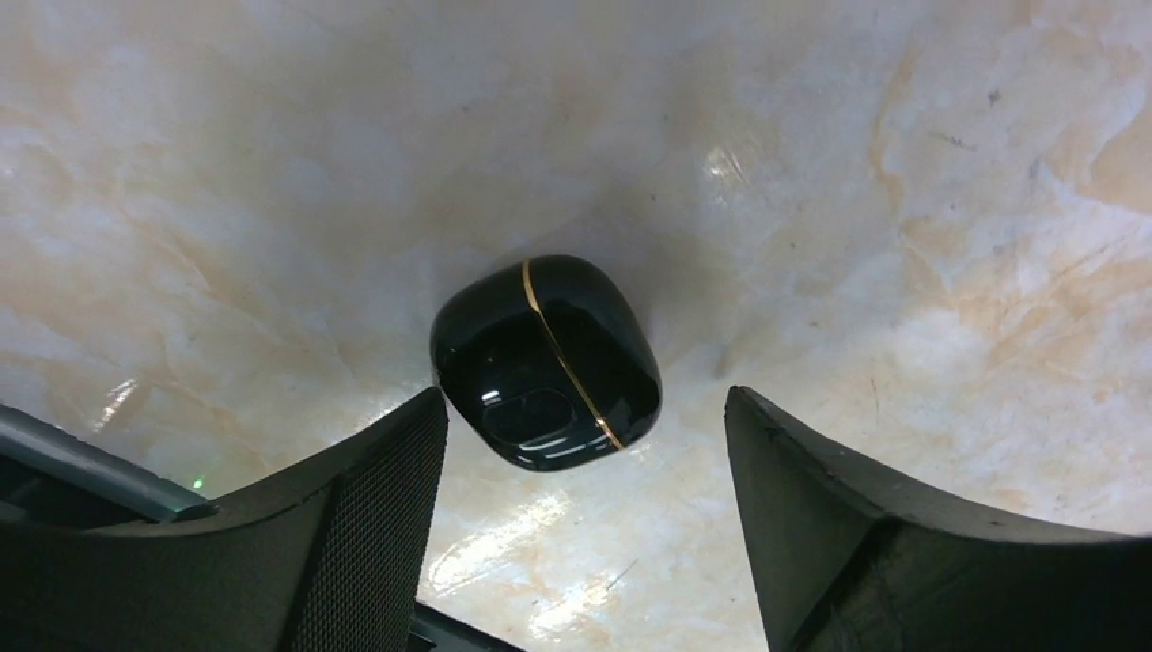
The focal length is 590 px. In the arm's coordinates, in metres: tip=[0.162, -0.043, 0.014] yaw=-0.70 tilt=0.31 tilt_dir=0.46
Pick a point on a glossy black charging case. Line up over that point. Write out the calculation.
Glossy black charging case: at (541, 353)
Going straight down, the gripper lands at: (585, 402)
Offset right in the image ~ -0.011 m
Offset up in the image ~ 0.026 m
Image right, in the arm's axes = (cos(yaw), sin(yaw)) = (cos(-0.70), sin(-0.70)) = (0.765, -0.644)
Image up, in the arm's axes = (-sin(yaw), cos(yaw)) = (0.644, 0.765)
Move = offset right * image right + offset up * image up = -0.011 * (0.765, -0.644) + 0.026 * (0.644, 0.765) = (0.008, 0.027) m
Target = tip + move = (0.162, -0.043) + (0.008, 0.027) = (0.170, -0.016) m
Distance to move = sqrt(0.008**2 + 0.027**2) = 0.028 m
Already lined up (within 0.02 m)? 0.028 >= 0.02, so no
